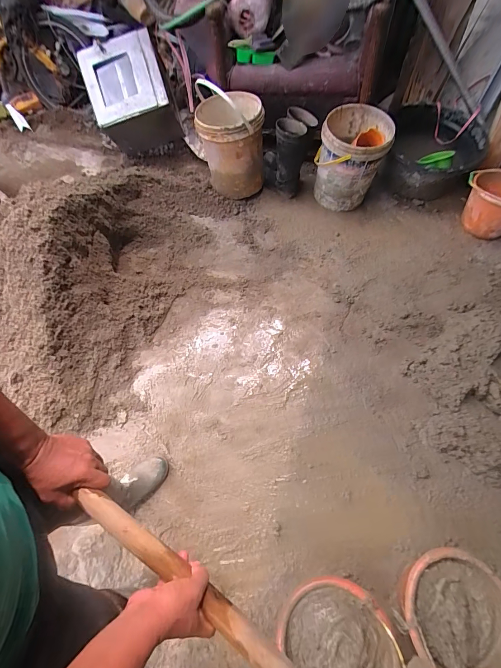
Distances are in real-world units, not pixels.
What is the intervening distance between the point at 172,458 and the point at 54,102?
7.131 ft

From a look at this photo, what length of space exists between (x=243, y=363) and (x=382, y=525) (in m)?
0.73

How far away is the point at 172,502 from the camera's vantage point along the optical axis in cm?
111.5

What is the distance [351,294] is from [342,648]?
3.884ft

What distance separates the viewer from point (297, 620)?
823mm

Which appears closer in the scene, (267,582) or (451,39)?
(267,582)

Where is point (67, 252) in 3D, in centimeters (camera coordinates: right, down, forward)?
(-65.7, -29.2, 118.1)

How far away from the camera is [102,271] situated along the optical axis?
1.35 m

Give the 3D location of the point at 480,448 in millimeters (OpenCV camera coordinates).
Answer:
(790, 392, 1127)

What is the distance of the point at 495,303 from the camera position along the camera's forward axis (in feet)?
4.75

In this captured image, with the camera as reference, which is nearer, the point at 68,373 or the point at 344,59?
the point at 68,373

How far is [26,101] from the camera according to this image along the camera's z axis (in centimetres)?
201.2

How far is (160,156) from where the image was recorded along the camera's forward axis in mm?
1867

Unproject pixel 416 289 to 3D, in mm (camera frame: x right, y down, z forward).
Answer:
(752, -204, 1486)

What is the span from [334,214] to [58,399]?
151.5 cm

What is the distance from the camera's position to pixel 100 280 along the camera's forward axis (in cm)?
132.0

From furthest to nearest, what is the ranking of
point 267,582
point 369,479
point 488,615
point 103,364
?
point 103,364 > point 369,479 > point 267,582 > point 488,615

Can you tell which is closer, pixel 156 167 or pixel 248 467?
pixel 248 467

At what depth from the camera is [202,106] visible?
152.9 centimetres

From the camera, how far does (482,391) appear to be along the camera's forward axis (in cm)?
116.6

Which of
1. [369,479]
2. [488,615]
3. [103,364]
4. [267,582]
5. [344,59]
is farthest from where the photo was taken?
[344,59]

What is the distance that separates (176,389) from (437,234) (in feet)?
4.74

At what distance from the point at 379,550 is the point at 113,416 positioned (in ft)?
3.32
